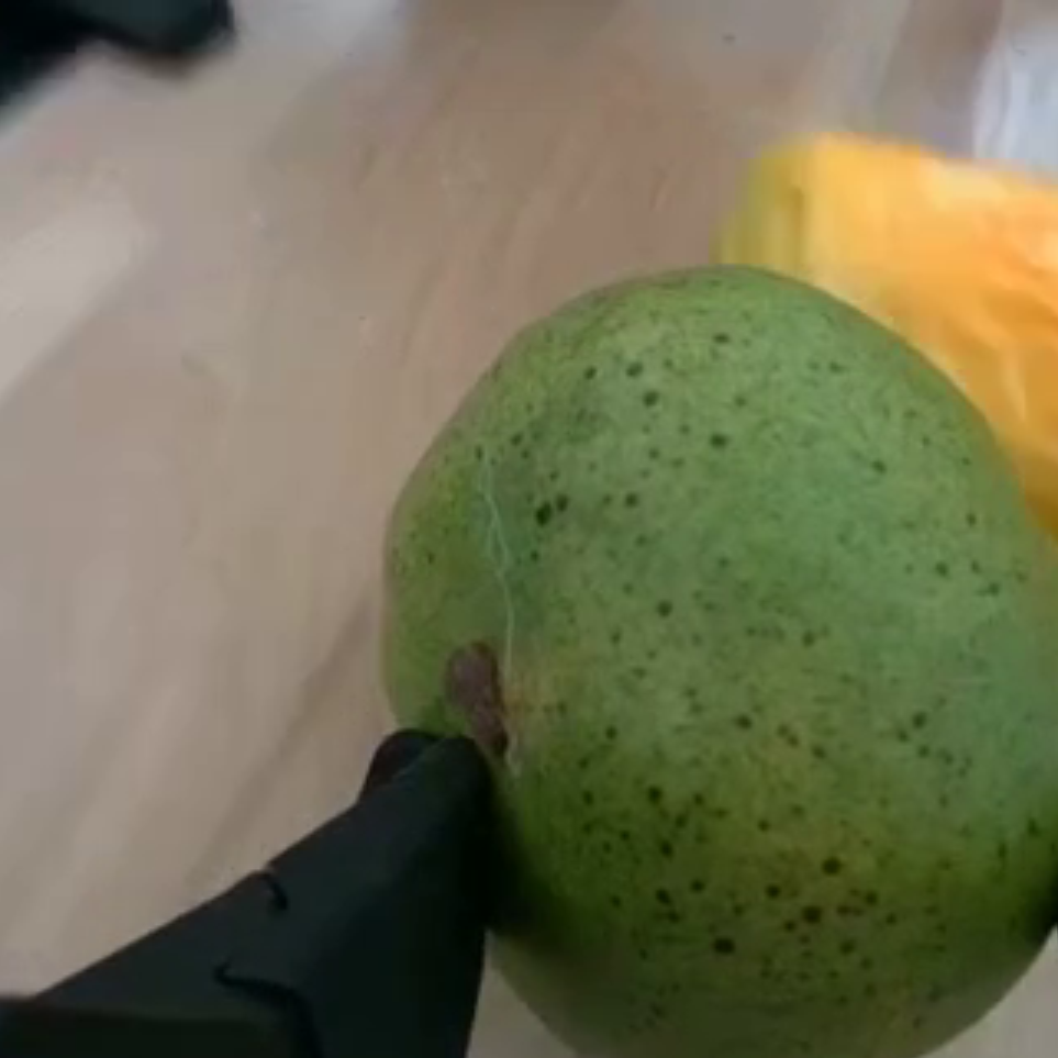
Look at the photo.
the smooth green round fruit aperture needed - 0.05m
